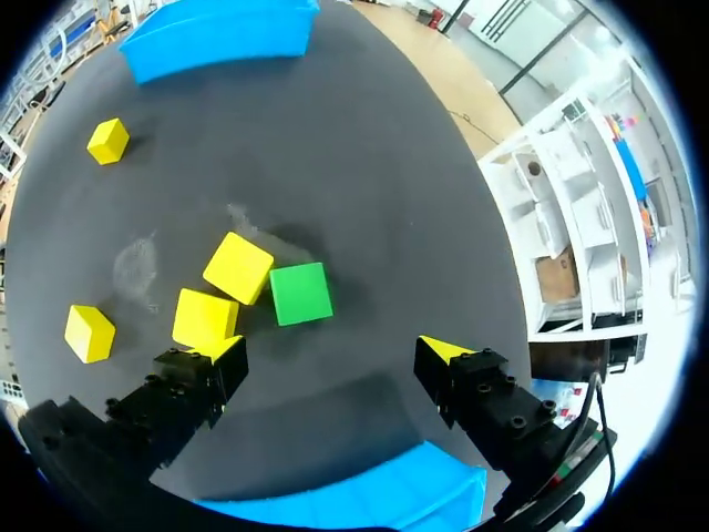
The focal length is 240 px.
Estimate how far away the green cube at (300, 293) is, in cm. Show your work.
Real size ~ 3.0 cm
Endpoints: (295, 265), (306, 322)
Size in pixels = sqrt((306 - 295)**2 + (322 - 265)**2) = 58 px
Distance from the camera = focal length * real size / size in pixels = 240 * 3.0 / 58 = 12.4 cm
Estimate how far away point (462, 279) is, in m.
0.17
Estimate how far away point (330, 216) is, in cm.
15.9
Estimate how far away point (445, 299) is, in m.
0.17
